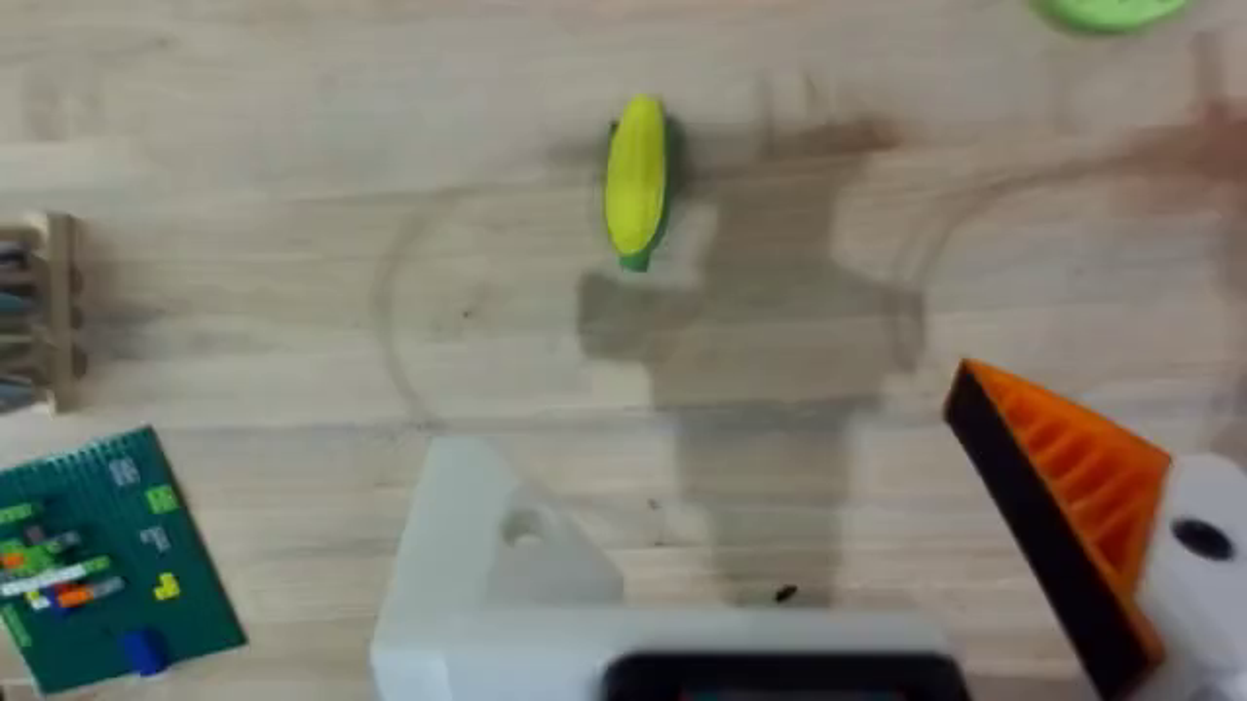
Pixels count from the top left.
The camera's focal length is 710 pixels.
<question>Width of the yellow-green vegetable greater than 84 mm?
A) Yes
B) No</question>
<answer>B</answer>
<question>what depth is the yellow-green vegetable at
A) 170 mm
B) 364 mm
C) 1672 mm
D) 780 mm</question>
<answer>B</answer>
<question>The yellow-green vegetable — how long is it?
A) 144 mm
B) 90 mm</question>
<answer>B</answer>
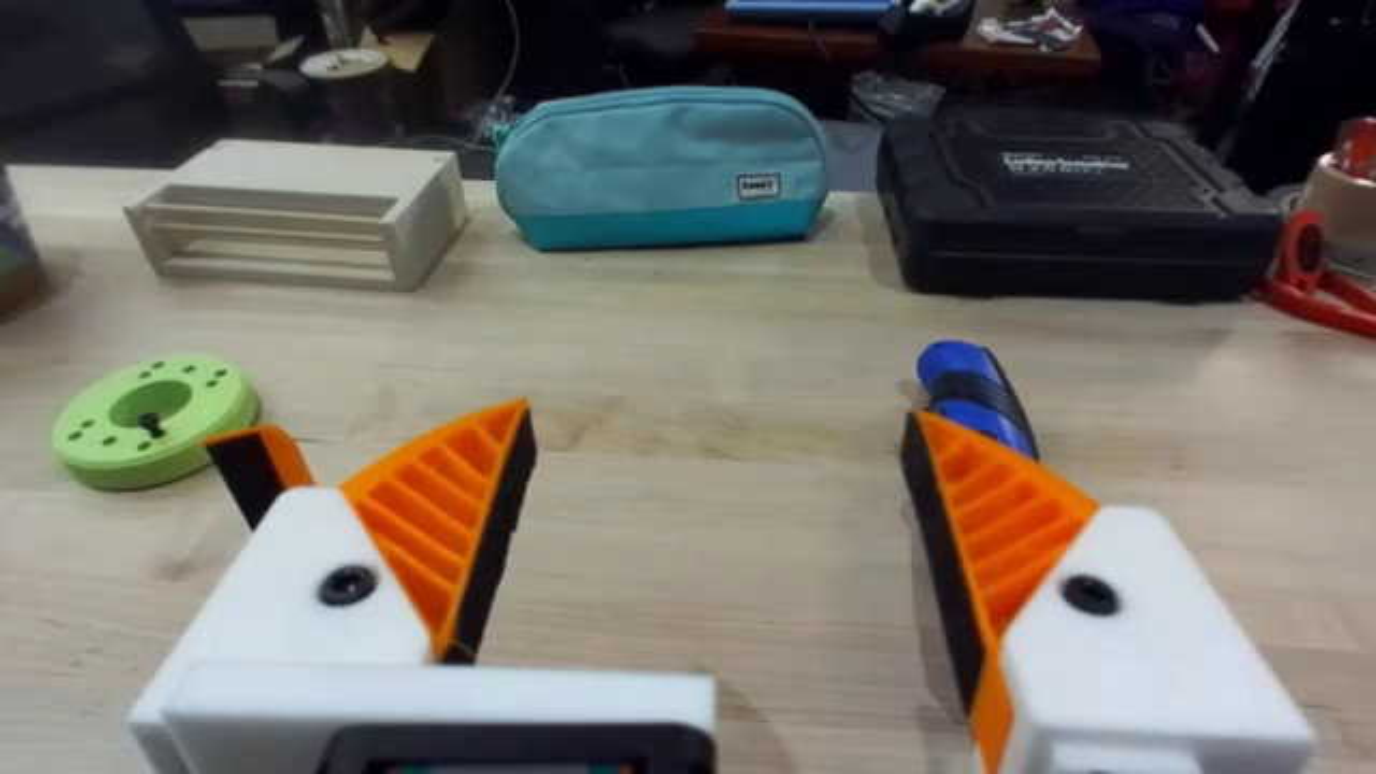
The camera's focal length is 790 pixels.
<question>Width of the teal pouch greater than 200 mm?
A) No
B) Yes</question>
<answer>A</answer>
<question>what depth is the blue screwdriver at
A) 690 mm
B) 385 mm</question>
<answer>B</answer>
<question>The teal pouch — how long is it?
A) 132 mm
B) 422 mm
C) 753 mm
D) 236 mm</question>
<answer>D</answer>
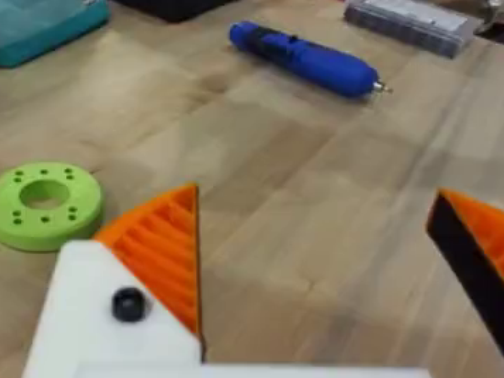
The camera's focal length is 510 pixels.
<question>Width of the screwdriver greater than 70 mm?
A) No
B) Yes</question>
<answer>A</answer>
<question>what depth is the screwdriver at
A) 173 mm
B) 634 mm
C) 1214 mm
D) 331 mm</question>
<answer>B</answer>
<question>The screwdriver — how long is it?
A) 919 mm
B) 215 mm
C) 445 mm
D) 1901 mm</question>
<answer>B</answer>
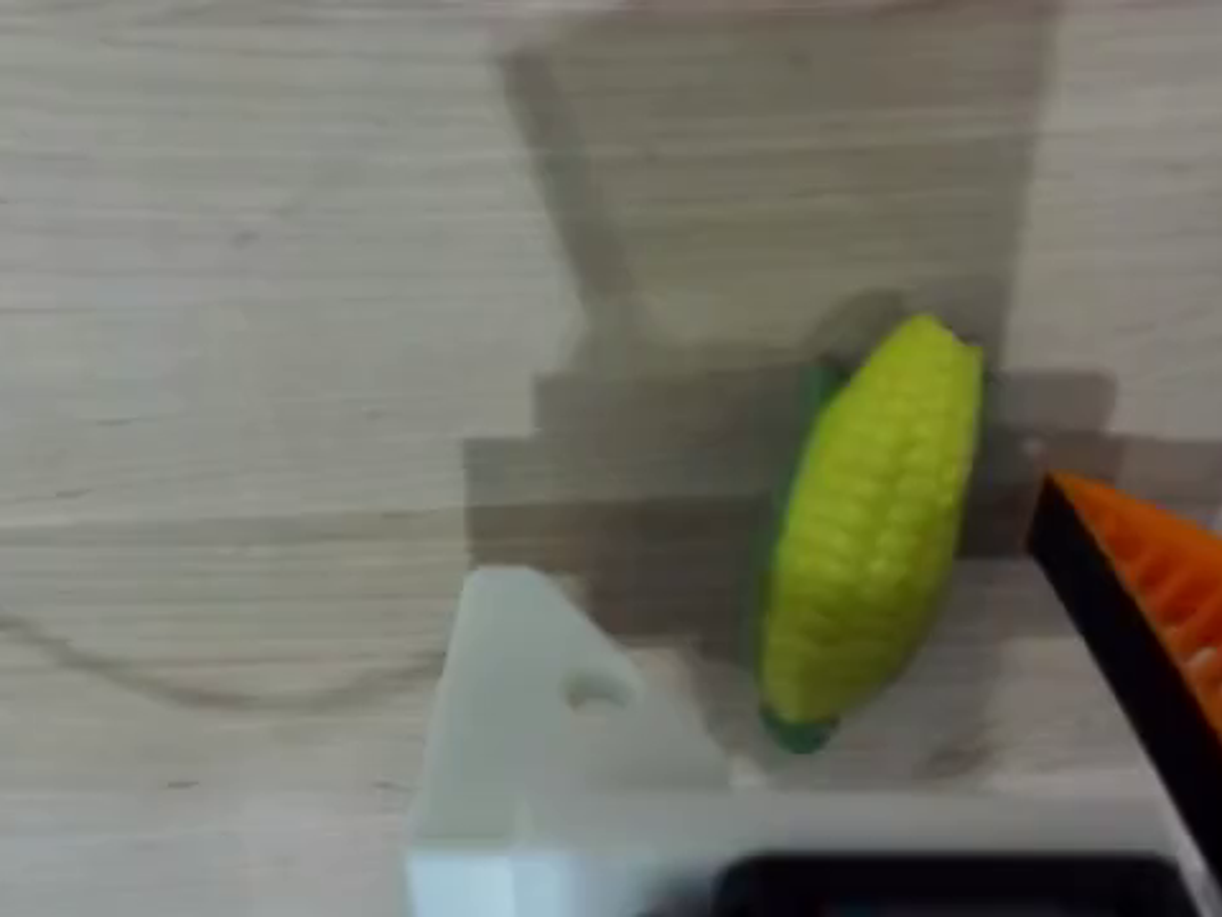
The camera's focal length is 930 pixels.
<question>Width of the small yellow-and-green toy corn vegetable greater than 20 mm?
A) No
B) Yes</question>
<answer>B</answer>
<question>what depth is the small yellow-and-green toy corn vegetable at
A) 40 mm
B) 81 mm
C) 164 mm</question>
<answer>C</answer>
